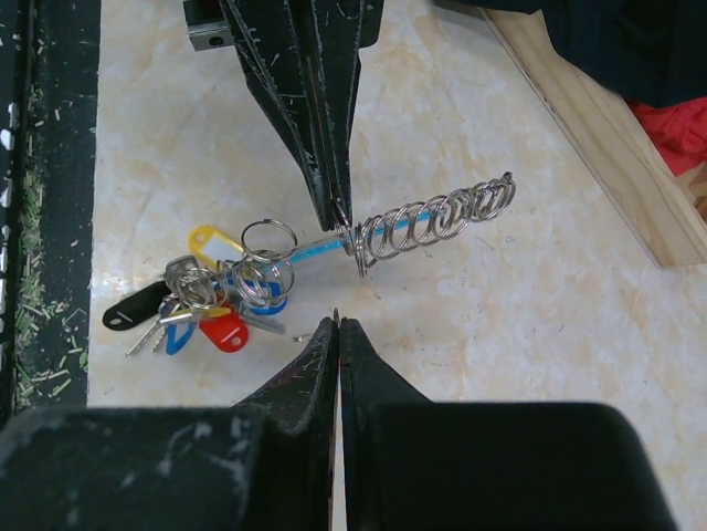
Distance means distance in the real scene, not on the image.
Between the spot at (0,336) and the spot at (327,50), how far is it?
0.241 m

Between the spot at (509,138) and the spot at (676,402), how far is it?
0.301 m

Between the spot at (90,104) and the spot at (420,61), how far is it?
0.248 m

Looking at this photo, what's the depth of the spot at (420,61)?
0.354 m

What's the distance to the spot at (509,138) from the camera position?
0.378 m

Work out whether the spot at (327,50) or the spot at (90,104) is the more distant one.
The spot at (90,104)

